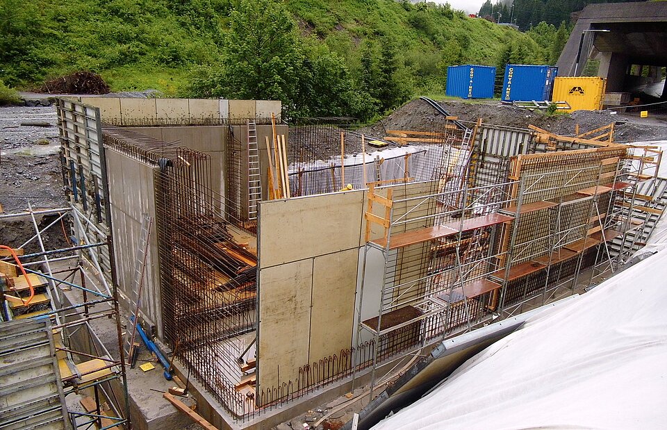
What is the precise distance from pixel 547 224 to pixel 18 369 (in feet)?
36.9

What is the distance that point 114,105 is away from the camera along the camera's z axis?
1389 cm

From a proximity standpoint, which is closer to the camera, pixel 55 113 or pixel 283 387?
pixel 283 387

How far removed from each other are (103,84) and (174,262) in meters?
25.5

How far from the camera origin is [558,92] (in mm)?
27891

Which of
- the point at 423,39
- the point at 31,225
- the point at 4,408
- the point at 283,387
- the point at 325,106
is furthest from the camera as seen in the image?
the point at 423,39

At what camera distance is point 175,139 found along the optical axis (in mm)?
14055

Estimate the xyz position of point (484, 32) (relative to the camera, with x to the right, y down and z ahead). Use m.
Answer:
(23.90, -28.79, 69.25)

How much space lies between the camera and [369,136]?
23375 mm

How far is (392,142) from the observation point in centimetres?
2138

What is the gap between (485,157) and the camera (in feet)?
55.4

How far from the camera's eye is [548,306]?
6617mm

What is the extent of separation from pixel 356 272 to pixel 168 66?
1231 inches

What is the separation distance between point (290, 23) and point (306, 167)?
497 inches

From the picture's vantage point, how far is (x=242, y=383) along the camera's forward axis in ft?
25.8

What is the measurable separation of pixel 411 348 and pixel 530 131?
1010cm

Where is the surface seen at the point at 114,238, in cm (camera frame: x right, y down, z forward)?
(-523, 57, 1048)

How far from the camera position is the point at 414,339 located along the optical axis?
9.50 meters

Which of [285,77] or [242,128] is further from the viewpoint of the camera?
[285,77]

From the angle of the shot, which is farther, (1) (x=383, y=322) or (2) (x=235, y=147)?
(2) (x=235, y=147)

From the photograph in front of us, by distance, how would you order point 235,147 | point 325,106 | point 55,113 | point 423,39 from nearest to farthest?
1. point 235,147
2. point 55,113
3. point 325,106
4. point 423,39

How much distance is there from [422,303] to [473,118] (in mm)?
19225

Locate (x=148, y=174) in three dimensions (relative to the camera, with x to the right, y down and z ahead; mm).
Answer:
(-3489, -772, 8250)
